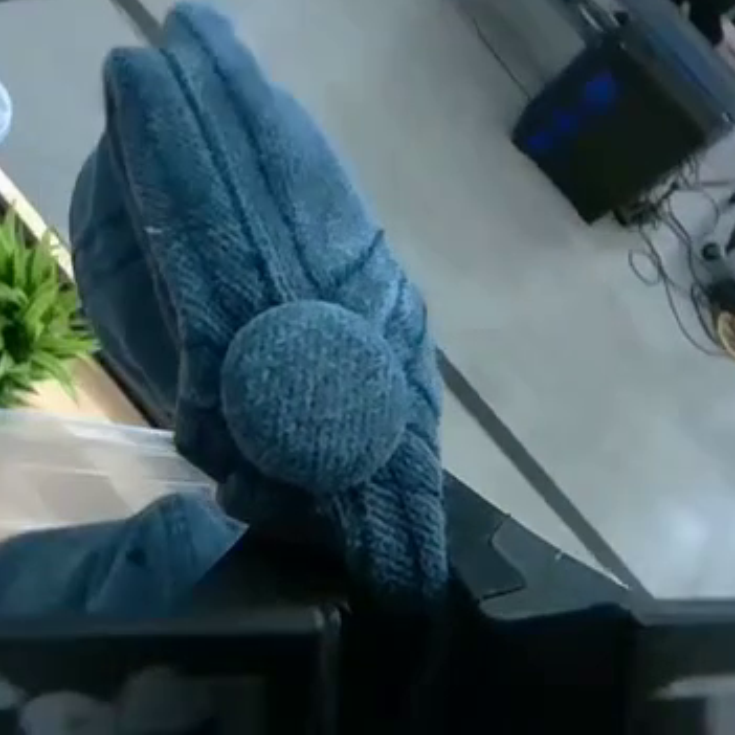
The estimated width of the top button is 19 millimetres.
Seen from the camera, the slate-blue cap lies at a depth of 71 millimetres.
